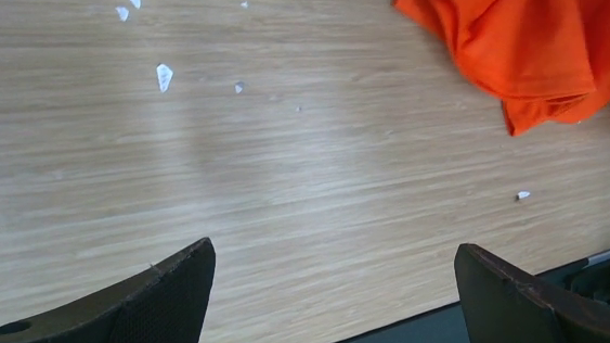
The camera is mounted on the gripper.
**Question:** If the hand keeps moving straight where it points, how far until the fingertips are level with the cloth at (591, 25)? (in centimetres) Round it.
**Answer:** ~28 centimetres

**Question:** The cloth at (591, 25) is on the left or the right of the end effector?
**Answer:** Right

